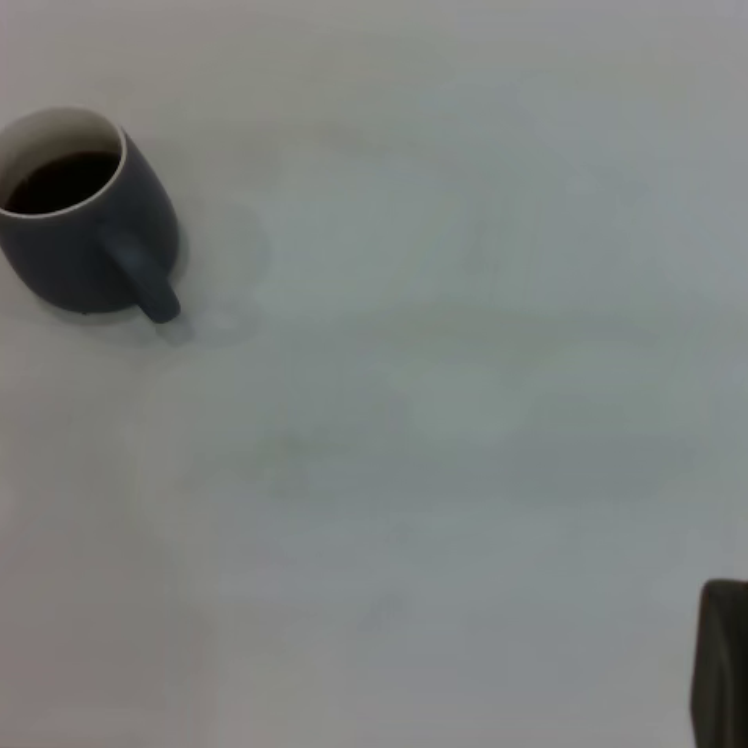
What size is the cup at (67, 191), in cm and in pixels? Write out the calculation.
Physical size ≈ 11.7 cm
Opposite edges: (26, 116), (130, 305)
Size in the image = √((130 − 26)² + (305 − 116)²) = 216 px
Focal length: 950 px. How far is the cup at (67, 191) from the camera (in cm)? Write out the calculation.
Distance = focal length × physical size ÷ size in the image = 950 × 11.7 ÷ 216 = 51.5 cm
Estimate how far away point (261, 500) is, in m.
0.502
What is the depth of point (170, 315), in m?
0.542
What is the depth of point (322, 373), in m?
0.539
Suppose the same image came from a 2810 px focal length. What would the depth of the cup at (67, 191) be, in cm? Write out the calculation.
Distance = focal length × physical size ÷ size in the image = 2810 × 11.7 ÷ 216 = 152.2 cm
